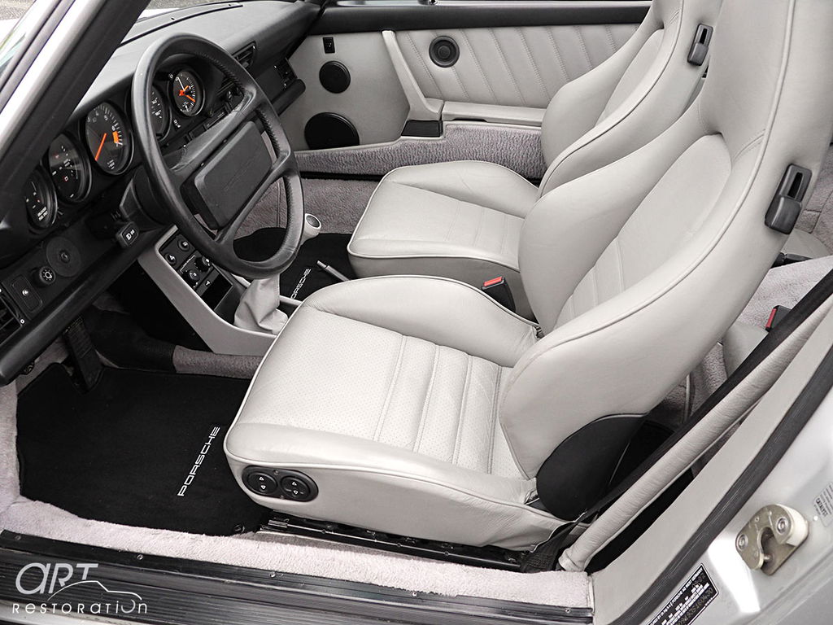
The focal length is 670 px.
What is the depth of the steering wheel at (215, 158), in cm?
108.1
